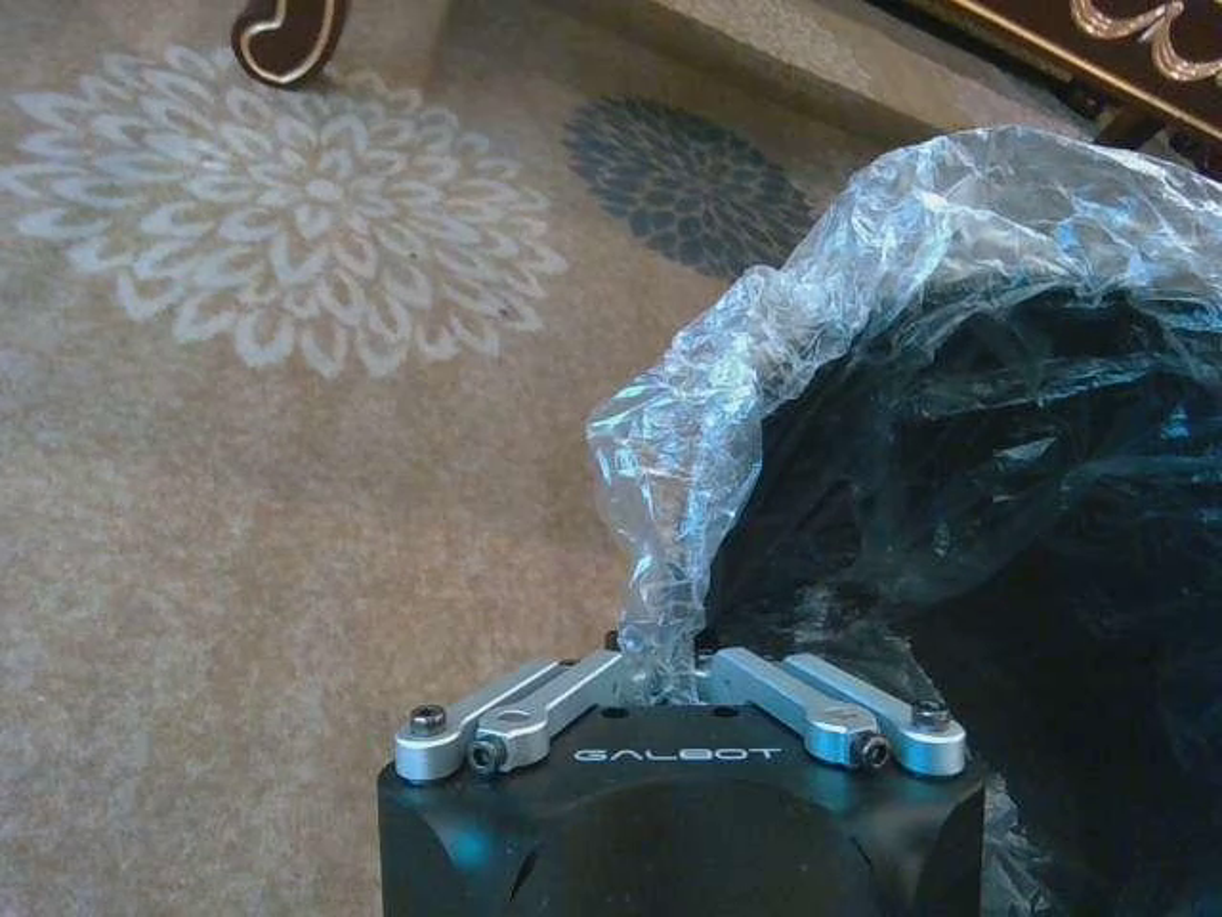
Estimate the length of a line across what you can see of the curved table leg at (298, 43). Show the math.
Physical size ≈ 9.9 cm
Edges: (231, 43), (337, 43)
Size in the image = 337 - 231 = 106 px
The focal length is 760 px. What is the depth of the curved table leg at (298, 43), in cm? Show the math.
Distance from the camera = focal length * physical size / size in the image = 760 * 9.9 / 106 = 71.0 cm
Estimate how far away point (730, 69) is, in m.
1.236
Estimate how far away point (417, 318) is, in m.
0.636
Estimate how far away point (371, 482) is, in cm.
52.7
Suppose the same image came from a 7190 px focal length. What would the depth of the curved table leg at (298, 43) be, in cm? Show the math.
Distance from the camera = focal length * physical size / size in the image = 7190 * 9.9 / 106 = 671.5 cm
